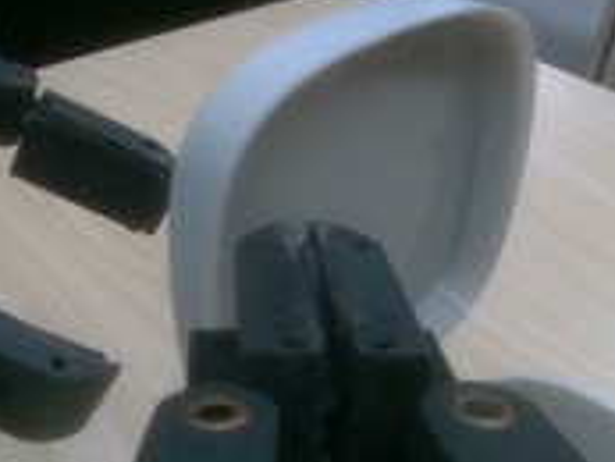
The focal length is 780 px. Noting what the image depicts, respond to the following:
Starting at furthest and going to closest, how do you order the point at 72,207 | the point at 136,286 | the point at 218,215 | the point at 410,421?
the point at 72,207 → the point at 136,286 → the point at 218,215 → the point at 410,421

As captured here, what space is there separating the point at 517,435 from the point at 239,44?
1.663ft

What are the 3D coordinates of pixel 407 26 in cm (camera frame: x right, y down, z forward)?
(1.4, -3.0, 11.6)

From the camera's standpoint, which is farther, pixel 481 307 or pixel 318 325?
pixel 481 307

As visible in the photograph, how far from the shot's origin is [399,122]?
5.10 inches

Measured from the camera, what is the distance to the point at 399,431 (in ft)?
0.25

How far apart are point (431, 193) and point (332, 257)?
2.31 inches

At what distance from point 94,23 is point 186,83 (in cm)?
20.8

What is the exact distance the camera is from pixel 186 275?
0.311ft

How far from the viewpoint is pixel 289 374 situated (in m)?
0.08

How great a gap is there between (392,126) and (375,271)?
0.139 feet

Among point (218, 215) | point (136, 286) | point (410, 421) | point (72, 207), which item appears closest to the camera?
point (410, 421)

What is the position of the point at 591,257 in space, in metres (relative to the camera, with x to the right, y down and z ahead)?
(0.130, 0.012, 0.372)

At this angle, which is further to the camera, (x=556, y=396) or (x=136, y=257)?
(x=136, y=257)

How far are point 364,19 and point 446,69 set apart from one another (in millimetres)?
21

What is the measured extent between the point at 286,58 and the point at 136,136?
0.309 feet

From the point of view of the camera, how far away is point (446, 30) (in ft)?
0.41

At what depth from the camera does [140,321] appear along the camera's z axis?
1.038 feet

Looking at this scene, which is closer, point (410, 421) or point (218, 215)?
point (410, 421)

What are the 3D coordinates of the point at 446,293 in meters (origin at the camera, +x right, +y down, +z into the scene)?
(0.029, 0.013, 0.170)

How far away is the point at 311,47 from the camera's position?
0.356ft

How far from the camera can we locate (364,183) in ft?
0.44

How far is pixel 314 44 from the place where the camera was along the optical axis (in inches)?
4.30
